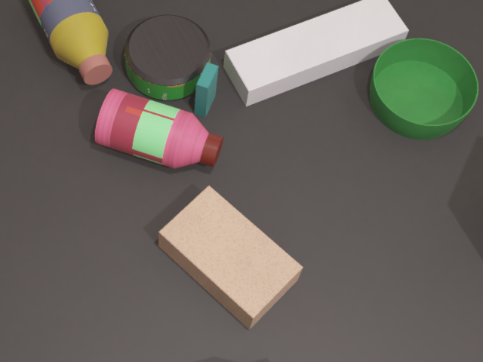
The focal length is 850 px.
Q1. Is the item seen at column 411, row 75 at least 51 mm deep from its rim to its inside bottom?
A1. nope

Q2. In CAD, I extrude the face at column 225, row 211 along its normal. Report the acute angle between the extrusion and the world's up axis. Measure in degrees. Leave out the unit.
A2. 0

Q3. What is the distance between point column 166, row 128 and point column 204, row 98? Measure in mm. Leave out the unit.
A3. 60

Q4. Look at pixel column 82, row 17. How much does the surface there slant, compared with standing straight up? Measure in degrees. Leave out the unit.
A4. 77

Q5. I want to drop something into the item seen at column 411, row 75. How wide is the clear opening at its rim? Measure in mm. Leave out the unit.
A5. 98

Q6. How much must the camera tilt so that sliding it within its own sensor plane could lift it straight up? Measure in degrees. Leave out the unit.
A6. 63

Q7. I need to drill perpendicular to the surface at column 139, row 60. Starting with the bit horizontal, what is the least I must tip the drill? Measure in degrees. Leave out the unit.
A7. 90

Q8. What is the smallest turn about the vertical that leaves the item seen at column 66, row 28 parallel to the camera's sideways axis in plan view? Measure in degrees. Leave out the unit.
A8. 63

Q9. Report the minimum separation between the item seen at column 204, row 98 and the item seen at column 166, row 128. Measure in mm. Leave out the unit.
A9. 20

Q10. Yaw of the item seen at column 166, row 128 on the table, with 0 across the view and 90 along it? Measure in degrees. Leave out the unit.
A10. 18

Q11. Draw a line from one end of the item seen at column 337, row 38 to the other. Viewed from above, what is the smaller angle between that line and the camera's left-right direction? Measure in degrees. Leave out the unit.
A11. 26

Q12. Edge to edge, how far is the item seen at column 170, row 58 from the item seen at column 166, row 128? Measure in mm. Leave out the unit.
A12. 21

